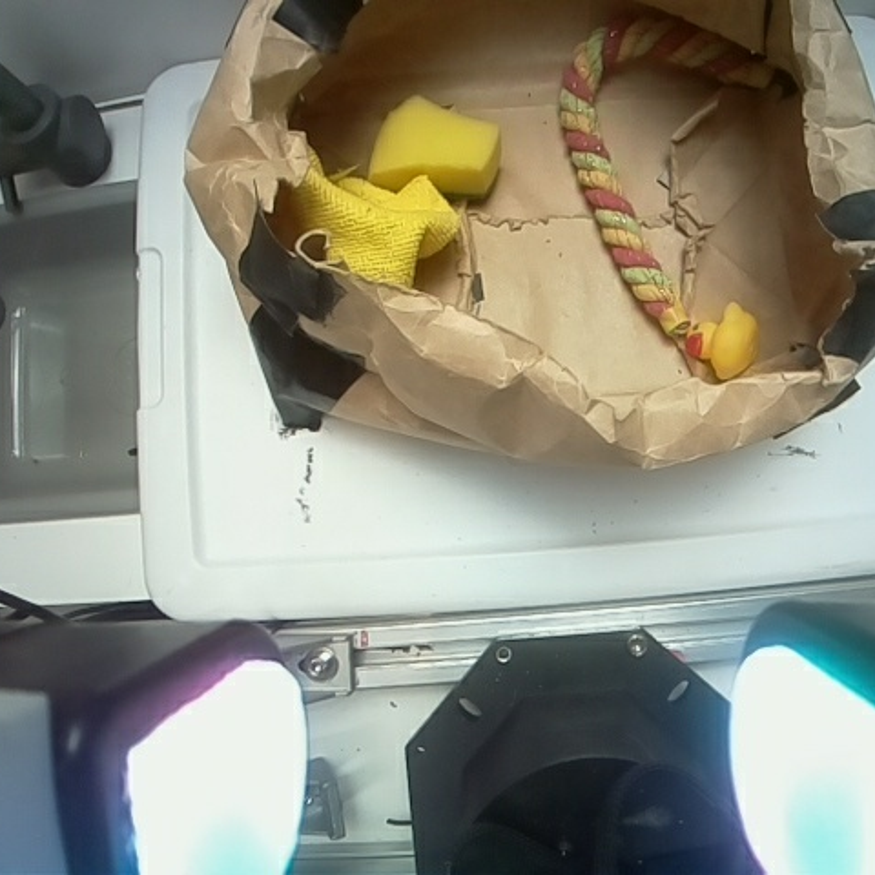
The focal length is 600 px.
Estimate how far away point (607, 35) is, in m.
0.278
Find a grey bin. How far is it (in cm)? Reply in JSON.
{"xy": [33, 363], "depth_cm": 31.9}
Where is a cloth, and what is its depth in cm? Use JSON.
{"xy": [365, 230], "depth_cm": 24.0}
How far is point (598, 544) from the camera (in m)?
0.287
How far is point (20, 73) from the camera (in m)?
0.293
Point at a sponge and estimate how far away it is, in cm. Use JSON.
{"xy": [436, 148], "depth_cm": 27.3}
